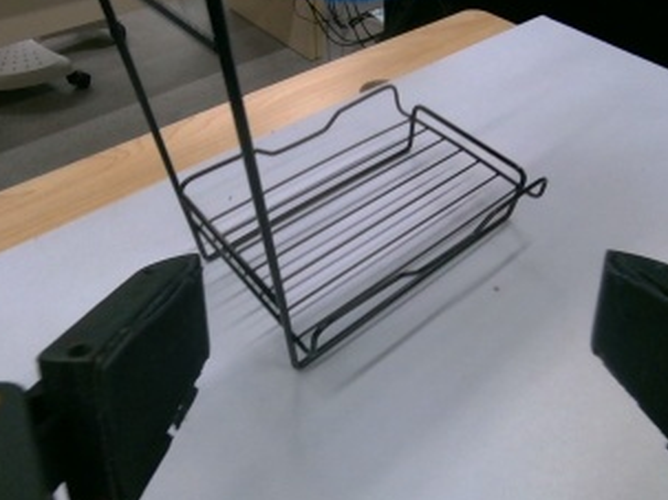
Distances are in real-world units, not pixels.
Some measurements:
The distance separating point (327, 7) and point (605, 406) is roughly 67 inches.
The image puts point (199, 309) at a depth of 4 inches.
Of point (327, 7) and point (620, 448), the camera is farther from point (327, 7).
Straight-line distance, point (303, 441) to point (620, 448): 7 inches.
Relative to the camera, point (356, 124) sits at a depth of 17 inches.
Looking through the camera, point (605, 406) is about 10 inches away.
